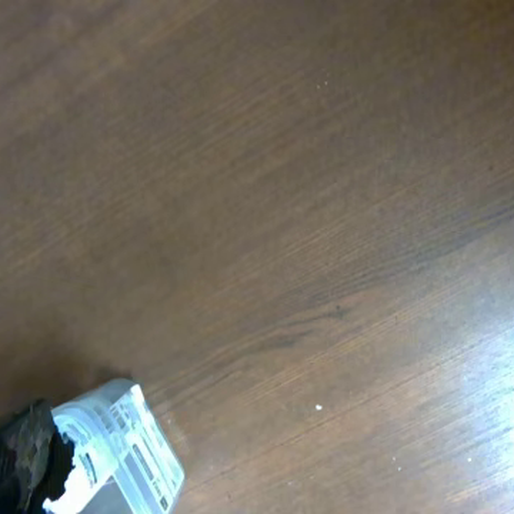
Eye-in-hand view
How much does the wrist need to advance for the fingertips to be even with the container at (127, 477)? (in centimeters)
That'd be 15.3 centimeters.

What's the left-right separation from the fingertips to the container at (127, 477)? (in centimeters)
It's 10.4 centimeters left.

